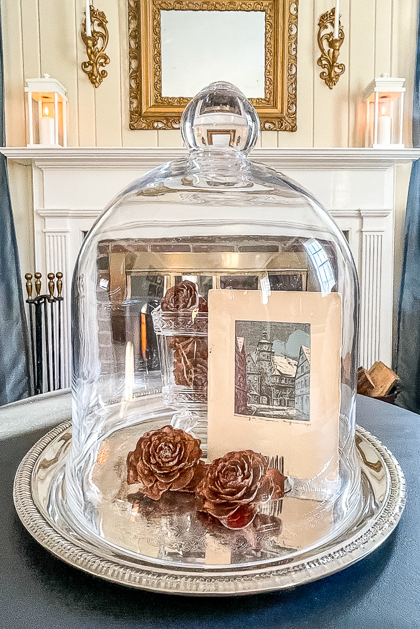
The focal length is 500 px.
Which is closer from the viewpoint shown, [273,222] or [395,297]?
[273,222]

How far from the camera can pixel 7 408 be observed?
27.6 inches

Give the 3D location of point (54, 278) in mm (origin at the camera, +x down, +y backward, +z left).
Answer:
(-149, -2072, 642)

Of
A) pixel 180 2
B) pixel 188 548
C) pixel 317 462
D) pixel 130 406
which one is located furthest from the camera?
pixel 180 2

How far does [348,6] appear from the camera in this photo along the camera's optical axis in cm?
210

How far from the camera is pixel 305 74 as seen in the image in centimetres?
211

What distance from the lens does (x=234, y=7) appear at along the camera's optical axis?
2043mm

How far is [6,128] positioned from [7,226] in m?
0.43

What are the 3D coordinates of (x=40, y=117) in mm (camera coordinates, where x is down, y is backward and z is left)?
(-794, -2031, 685)

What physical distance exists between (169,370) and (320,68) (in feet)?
6.52

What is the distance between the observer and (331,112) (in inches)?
84.0

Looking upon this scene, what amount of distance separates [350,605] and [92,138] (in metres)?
2.14

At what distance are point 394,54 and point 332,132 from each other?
0.42 metres

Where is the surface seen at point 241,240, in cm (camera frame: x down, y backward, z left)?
(-8, -51, -3)

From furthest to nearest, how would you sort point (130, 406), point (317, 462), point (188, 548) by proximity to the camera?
point (130, 406)
point (317, 462)
point (188, 548)

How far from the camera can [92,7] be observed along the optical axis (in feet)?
6.75

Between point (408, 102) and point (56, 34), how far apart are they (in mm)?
1515

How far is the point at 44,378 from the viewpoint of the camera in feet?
6.83

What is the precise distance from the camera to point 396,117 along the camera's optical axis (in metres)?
2.14

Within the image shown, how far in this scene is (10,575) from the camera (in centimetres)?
32

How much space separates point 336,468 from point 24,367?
187 cm

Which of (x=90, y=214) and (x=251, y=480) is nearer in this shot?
(x=251, y=480)

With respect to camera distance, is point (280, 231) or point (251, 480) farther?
point (280, 231)
